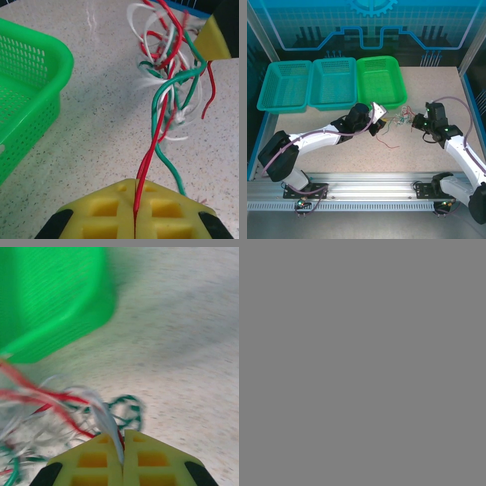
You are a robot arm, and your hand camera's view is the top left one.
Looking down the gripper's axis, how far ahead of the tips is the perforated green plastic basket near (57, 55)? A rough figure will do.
~7 in
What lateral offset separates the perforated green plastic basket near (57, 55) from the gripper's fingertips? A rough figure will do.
4 in left
